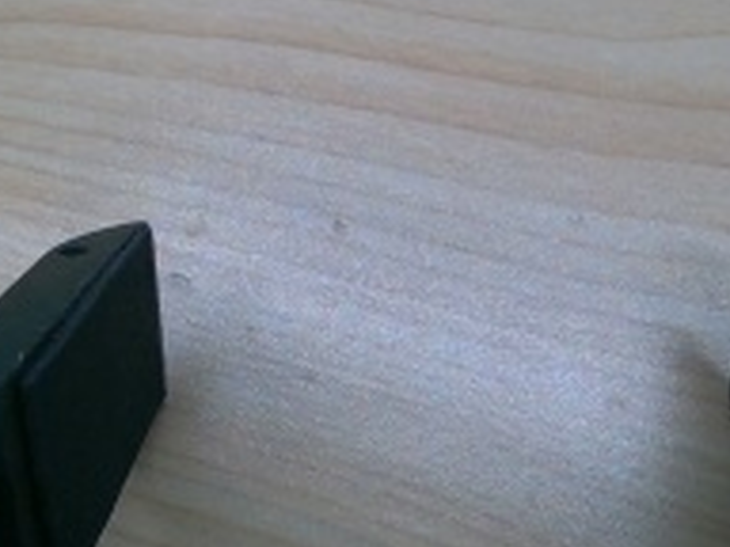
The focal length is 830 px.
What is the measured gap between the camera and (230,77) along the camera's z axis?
0.406ft

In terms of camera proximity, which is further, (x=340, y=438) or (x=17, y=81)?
(x=17, y=81)

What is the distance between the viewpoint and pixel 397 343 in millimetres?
104

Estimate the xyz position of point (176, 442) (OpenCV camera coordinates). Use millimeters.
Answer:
(-22, 20, 99)

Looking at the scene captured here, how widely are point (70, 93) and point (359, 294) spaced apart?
0.179ft

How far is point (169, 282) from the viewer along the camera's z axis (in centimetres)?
10.8

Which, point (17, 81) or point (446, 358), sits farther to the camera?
point (17, 81)

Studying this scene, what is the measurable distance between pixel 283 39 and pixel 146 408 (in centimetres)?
6.2

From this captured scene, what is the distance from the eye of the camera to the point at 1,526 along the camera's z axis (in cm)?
6.3

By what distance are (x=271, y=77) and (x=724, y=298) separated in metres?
0.071

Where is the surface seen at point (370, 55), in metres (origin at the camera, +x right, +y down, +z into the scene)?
(0.001, -0.033, 0.125)

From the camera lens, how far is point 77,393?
7.2 centimetres

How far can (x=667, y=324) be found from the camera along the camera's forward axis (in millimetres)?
105

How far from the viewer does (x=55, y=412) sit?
67mm

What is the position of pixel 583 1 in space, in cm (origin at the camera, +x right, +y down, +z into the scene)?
(3.5, -4.3, 13.0)

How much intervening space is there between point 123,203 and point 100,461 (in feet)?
0.155

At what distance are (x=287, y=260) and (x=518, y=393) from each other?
0.035 meters

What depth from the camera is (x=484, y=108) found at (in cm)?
12.0

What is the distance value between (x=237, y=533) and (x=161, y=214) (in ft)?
0.145

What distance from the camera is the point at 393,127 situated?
0.119 m

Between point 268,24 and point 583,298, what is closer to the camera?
point 583,298
